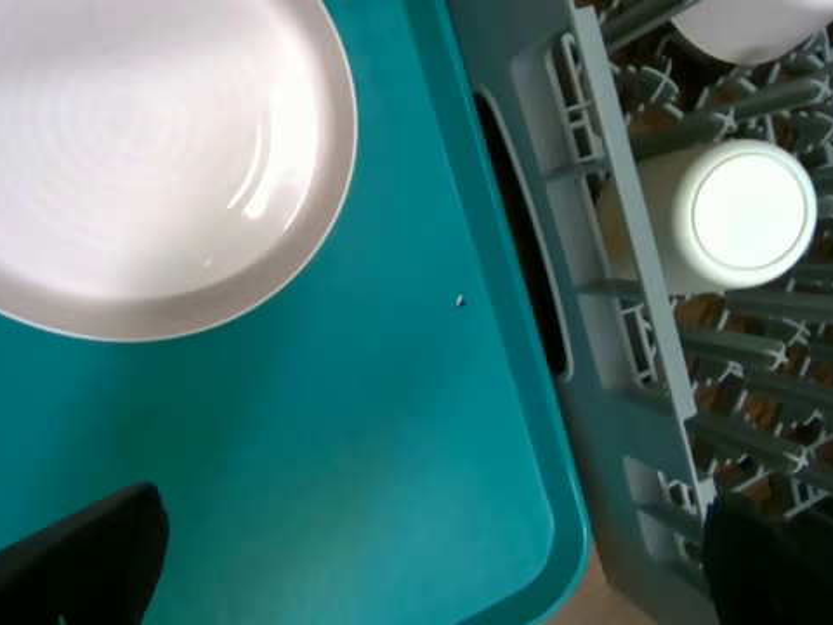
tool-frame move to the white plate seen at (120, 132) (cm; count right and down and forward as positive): -13.6, -3.6, +17.9
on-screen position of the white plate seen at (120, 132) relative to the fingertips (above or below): above
